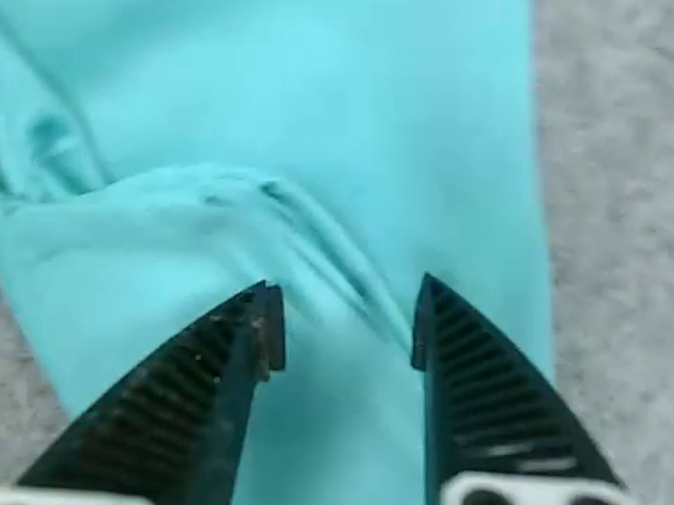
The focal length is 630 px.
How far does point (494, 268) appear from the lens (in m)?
0.153

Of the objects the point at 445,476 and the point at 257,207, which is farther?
the point at 257,207

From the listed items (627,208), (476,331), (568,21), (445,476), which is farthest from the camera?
(627,208)

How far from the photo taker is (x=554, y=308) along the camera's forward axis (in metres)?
0.168

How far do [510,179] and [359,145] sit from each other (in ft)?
0.117

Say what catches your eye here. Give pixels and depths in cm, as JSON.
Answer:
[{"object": "teal shirt", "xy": [295, 59], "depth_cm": 13.0}]

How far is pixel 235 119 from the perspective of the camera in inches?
5.21

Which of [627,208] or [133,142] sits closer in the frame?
[133,142]

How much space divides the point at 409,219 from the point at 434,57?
3.7 cm

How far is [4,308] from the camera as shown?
15.0cm

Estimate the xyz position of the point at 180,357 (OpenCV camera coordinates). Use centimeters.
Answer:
(-2.6, 1.8, 10.8)

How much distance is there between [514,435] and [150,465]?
0.164 ft

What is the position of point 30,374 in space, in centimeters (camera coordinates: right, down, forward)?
(-7.7, 3.1, 15.9)

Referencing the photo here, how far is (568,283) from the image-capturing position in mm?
165

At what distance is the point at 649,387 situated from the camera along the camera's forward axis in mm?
187

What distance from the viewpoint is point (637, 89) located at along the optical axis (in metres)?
0.142

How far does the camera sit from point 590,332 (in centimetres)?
17.4

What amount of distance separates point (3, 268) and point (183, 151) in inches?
1.85
